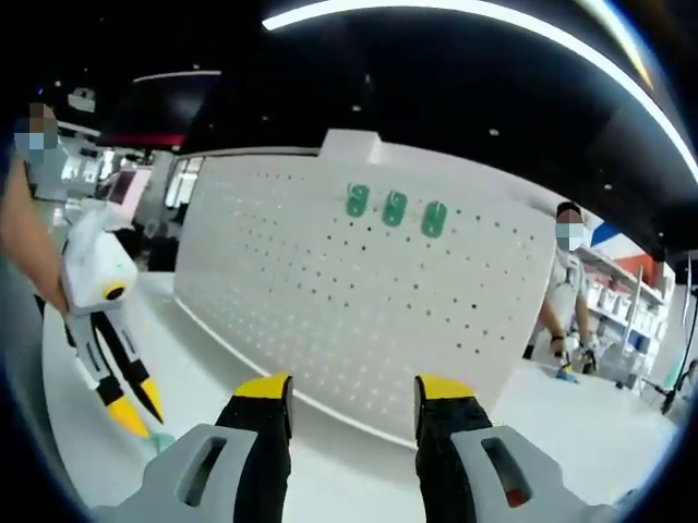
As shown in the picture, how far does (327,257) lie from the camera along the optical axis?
1.029 feet

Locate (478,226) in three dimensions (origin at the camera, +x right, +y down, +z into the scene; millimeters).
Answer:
(151, -52, 247)

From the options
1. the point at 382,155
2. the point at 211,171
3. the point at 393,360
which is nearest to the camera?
the point at 393,360

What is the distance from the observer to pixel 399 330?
278mm

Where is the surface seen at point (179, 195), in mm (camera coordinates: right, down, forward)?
(-4306, -1833, 4333)

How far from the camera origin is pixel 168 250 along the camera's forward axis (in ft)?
7.643

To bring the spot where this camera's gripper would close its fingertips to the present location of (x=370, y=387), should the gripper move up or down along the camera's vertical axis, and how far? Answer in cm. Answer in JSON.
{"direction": "down", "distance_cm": 10.7}

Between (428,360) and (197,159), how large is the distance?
6368 millimetres

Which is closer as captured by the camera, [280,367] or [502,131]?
[280,367]

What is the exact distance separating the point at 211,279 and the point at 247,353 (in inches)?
6.61

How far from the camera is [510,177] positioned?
2218mm

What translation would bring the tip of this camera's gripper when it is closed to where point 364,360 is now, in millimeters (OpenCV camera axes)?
(5, 66, 165)

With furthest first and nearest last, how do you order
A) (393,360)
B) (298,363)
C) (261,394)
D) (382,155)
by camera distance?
(382,155) → (298,363) → (393,360) → (261,394)

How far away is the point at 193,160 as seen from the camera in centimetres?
434.5

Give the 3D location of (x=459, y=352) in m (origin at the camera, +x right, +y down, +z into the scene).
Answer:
(0.131, 0.103, 0.250)

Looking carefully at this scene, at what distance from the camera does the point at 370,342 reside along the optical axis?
0.290 meters

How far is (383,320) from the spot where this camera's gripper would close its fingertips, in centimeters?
16.0

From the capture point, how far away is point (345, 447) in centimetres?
24.3

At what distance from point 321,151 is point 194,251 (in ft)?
9.450

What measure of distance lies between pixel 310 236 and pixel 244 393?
268mm

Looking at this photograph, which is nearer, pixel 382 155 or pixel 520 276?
pixel 520 276

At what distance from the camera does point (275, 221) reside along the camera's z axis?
0.349m

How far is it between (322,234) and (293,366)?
20.7cm

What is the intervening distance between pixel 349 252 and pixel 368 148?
110.01 inches

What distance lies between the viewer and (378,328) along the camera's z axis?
28.7cm

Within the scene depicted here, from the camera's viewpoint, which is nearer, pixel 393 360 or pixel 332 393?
pixel 393 360

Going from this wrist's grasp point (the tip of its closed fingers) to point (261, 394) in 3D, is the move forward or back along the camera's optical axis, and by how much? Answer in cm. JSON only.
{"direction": "back", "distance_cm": 5.1}
